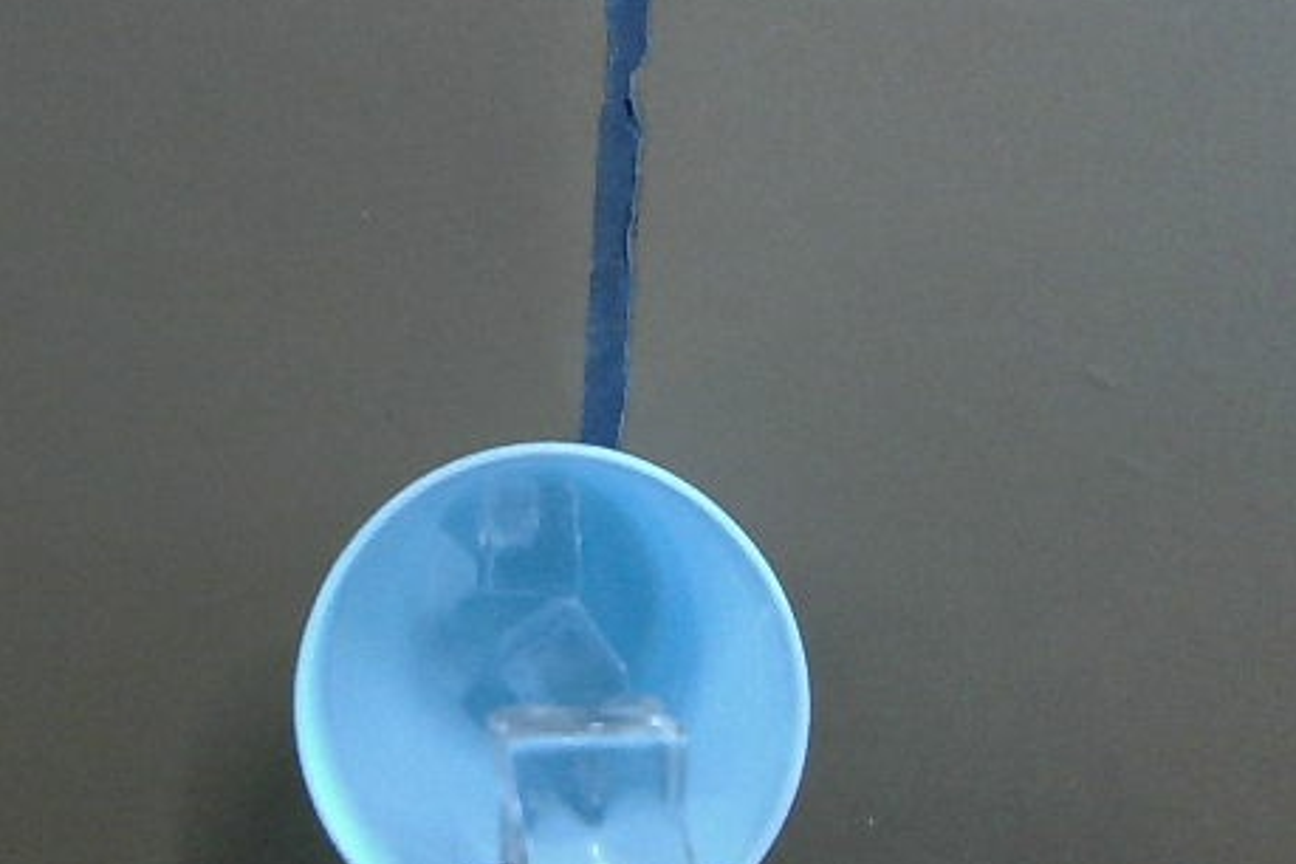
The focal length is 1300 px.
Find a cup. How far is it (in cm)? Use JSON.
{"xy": [436, 732], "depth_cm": 25.2}
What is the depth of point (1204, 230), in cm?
28.5
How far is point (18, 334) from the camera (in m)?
0.284
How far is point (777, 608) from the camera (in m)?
0.198
